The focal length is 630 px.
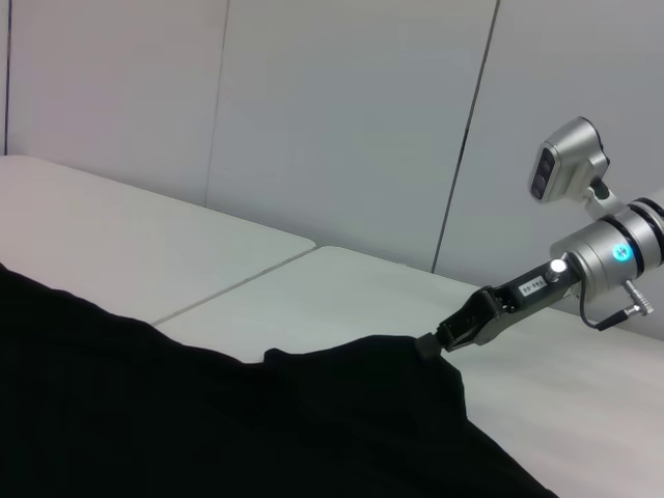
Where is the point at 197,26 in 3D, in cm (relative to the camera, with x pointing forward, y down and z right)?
(95.2, -33.8, -19.0)

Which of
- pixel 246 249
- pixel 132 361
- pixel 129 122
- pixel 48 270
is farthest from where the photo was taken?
pixel 129 122

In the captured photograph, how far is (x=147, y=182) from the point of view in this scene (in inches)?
41.10

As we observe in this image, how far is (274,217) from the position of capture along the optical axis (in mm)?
985

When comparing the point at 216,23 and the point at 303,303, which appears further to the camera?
the point at 216,23

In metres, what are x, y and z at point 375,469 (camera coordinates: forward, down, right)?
(0.416, 0.142, 0.033)

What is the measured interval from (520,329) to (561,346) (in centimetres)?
4.8

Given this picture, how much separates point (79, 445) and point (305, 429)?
14.7 centimetres

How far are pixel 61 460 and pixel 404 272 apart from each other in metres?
0.567

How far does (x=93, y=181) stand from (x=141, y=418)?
692 mm

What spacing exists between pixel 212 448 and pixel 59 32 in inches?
33.86

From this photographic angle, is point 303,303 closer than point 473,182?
Yes

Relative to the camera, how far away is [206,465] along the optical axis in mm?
396

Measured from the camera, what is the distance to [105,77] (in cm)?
102.3

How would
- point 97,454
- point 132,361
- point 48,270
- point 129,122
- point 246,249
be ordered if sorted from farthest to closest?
point 129,122, point 246,249, point 48,270, point 132,361, point 97,454

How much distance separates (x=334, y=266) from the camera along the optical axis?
84.2 cm

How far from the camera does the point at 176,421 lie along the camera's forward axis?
1.418 ft

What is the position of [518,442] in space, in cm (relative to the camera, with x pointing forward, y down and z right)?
(49.8, 14.9, 15.1)

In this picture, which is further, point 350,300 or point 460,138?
point 460,138

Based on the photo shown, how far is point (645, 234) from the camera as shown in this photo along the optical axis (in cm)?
51.0

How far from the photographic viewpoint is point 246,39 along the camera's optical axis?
0.932 metres

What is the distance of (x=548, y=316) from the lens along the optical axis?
79.7 centimetres

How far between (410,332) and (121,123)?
62.8cm
